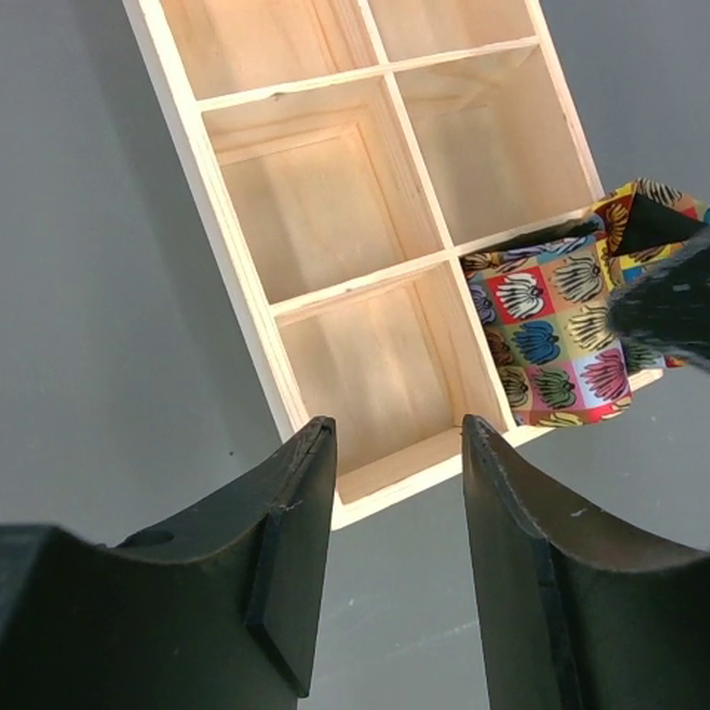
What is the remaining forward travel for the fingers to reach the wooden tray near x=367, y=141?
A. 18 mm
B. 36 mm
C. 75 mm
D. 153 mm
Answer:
D
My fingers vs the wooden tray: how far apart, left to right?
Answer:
14 mm left
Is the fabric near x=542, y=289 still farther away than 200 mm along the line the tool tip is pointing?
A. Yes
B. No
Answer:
B
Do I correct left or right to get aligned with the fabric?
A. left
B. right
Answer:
B
